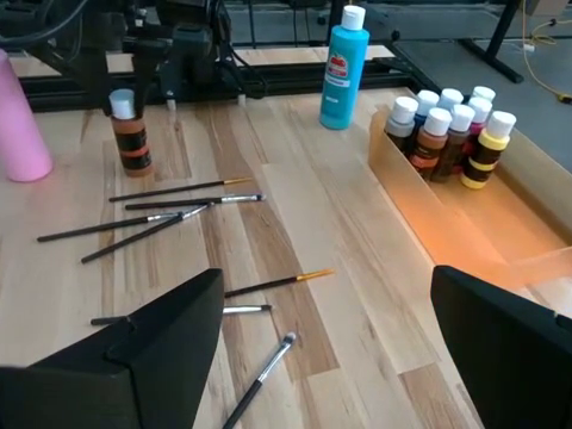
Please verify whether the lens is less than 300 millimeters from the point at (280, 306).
No
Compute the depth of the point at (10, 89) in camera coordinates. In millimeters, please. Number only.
383
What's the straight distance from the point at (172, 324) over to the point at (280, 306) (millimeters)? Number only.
293
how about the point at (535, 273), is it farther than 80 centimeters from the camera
No
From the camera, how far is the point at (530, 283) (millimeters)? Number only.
387
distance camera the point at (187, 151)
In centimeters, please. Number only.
51.1
